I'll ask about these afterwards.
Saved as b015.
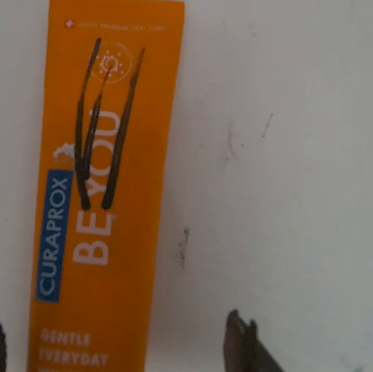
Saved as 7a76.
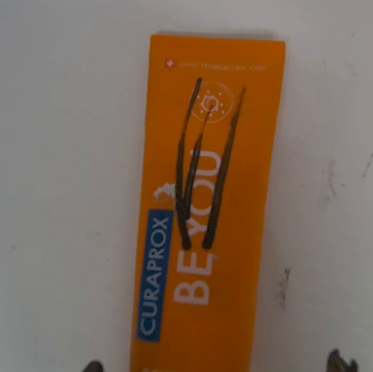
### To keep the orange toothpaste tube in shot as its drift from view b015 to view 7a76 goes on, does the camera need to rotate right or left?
right

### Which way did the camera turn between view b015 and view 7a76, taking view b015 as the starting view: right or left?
left

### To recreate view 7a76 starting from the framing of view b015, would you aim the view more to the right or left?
left

